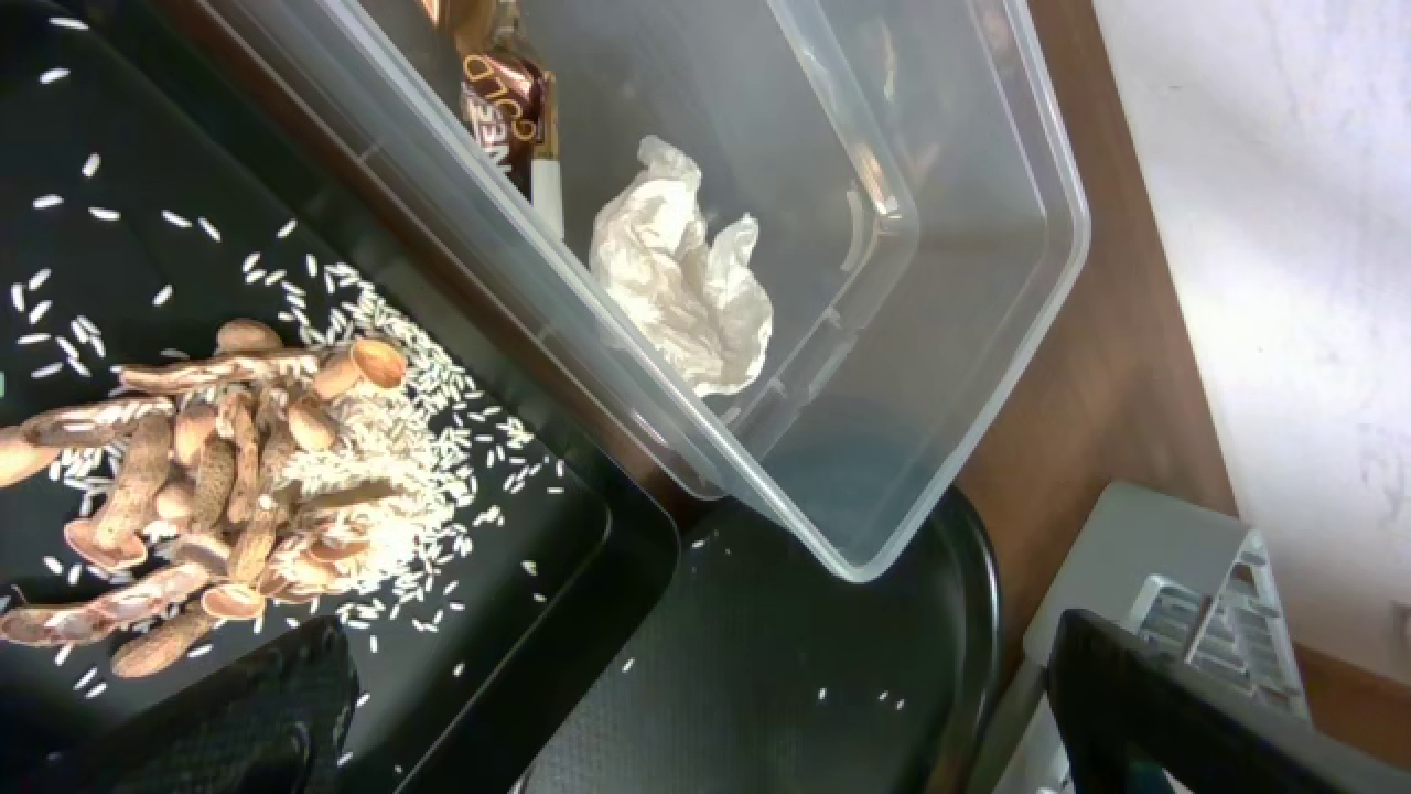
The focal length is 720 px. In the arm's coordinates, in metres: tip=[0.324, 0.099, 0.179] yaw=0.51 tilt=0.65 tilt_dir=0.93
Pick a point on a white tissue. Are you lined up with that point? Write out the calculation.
White tissue: at (684, 285)
Where the gripper would land if it went straight down: (395, 402)
Offset right in the picture: about 0.090 m
Offset up in the picture: about 0.039 m
Picture right, in the arm's axes = (cos(yaw), sin(yaw)) = (cos(0.51), sin(0.51)) = (0.873, 0.488)
Picture up, in the arm's axes = (-sin(yaw), cos(yaw)) = (-0.488, 0.873)
Move = offset right * picture right + offset up * picture up = 0.090 * (0.873, 0.488) + 0.039 * (-0.488, 0.873) = (0.060, 0.078) m
New position = tip + move = (0.324, 0.099) + (0.060, 0.078) = (0.384, 0.177) m
Distance to move = sqrt(0.060^2 + 0.078^2) = 0.098 m
Lined up (within 0.02 m)? 0.098 >= 0.02, so no
